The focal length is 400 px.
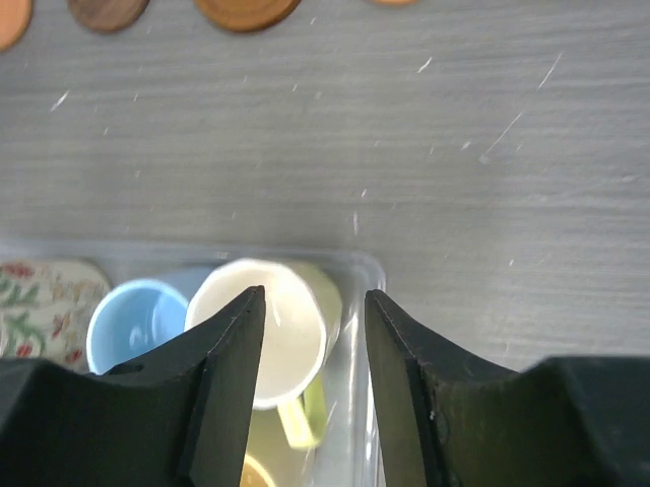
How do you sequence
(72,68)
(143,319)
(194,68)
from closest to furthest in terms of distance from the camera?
(143,319), (194,68), (72,68)

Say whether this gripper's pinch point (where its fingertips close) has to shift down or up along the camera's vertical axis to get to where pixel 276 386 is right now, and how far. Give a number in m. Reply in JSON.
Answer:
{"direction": "down", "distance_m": 0.060}

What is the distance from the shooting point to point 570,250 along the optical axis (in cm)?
29.2

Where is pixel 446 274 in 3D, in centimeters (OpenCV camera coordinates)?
(9.9, 2.1, 31.0)

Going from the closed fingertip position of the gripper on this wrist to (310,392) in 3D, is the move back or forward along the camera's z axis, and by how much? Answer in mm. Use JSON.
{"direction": "forward", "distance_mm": 101}

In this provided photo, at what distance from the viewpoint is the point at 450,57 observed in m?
0.310

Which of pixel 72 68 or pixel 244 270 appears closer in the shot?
pixel 244 270

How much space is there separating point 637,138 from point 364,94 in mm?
202

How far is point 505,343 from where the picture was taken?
0.987ft

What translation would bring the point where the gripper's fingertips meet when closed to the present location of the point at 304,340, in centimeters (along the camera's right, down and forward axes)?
(-0.7, 3.5, 8.0)

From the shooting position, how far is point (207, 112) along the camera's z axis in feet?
1.152

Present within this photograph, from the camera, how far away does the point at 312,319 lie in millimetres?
228

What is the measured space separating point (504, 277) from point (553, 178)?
8.2 cm

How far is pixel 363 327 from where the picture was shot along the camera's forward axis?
1.052 ft

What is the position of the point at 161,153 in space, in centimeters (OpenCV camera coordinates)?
(-14.3, -8.6, 36.0)

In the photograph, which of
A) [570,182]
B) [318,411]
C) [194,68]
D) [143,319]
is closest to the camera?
[318,411]

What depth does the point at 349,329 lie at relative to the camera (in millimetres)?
323

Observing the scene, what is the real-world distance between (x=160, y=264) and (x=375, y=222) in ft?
0.638

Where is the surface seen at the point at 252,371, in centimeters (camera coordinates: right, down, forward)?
(-2.0, 3.8, 12.1)

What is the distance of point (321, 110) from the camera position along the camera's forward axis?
33.0 centimetres

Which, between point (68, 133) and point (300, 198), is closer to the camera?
point (300, 198)

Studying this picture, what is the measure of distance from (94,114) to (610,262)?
0.455 m

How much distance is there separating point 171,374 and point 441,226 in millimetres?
275

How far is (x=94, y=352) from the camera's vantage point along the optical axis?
0.277 m

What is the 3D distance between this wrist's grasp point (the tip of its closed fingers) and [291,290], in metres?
0.080

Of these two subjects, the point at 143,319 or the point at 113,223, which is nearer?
the point at 143,319

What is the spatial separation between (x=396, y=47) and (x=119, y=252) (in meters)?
0.301
